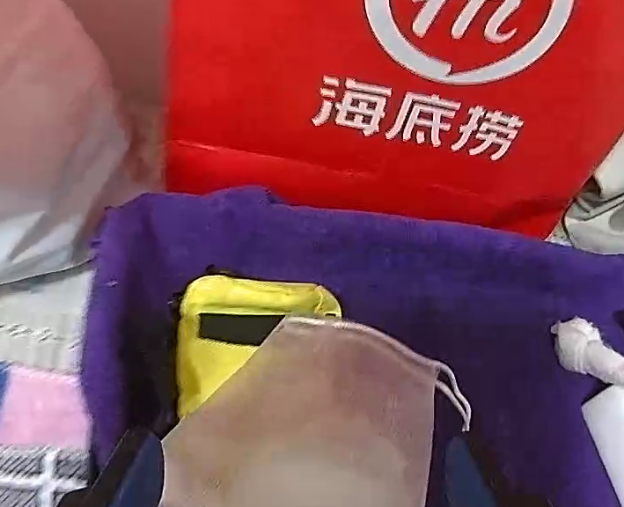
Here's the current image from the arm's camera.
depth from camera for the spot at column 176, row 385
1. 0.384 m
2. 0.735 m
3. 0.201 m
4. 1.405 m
3.

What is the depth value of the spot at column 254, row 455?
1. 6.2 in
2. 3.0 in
1.

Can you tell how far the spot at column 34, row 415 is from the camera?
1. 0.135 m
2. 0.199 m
2.

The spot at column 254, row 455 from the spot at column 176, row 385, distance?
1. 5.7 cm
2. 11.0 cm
1.

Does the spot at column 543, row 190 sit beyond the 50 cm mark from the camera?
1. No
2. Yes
1.

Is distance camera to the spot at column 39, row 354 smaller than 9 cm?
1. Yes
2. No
2.

